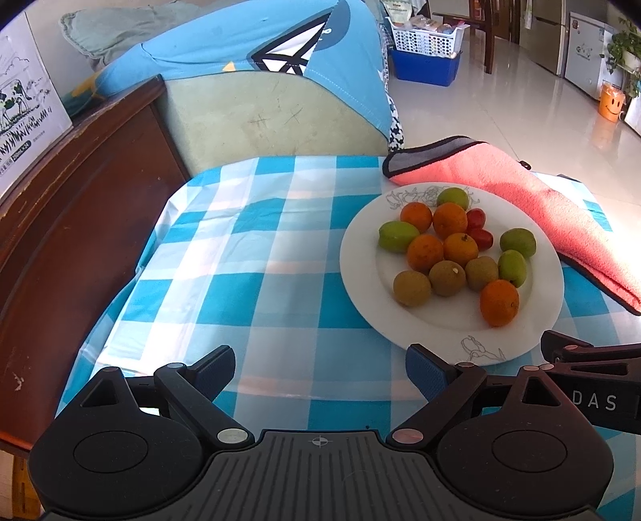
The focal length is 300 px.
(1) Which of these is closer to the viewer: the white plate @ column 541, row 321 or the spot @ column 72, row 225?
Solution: The white plate sits closer.
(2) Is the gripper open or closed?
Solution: The gripper is open.
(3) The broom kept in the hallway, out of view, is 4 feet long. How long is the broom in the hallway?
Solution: The broom in the hallway is 4 feet long.
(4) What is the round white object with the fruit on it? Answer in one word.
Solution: Plate
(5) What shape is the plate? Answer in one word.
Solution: Round
